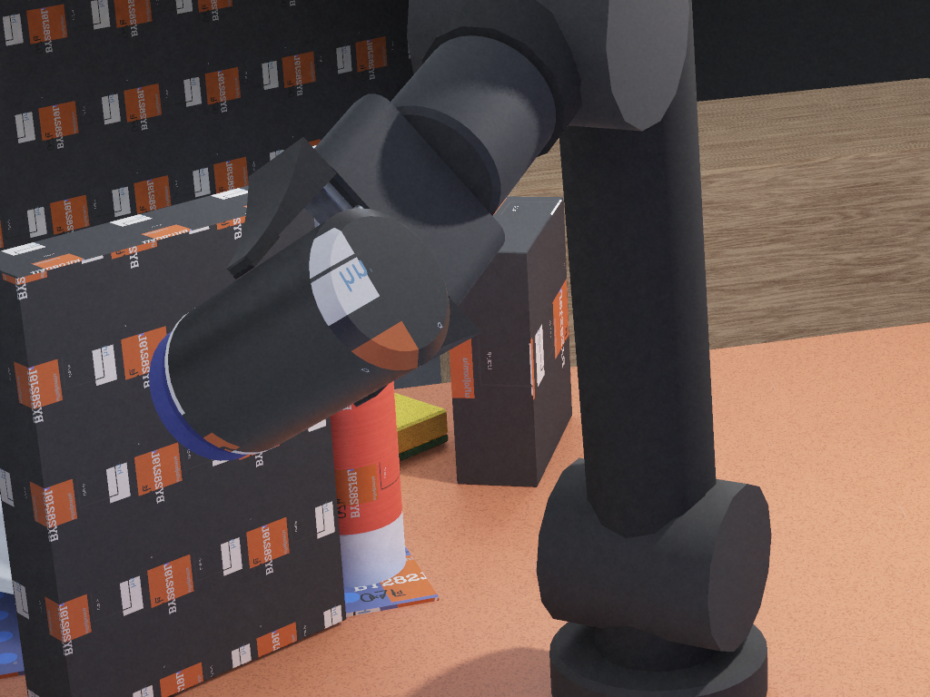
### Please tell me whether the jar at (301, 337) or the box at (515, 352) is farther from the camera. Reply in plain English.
The box is further away.

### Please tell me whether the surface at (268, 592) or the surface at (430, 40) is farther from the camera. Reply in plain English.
The surface at (268, 592) is further away.

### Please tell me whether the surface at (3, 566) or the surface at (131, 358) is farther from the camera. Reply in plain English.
The surface at (3, 566) is further away.

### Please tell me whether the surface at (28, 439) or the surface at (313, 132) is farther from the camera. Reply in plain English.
The surface at (313, 132) is further away.

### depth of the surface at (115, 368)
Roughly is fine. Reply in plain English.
1.3 metres, roughly.

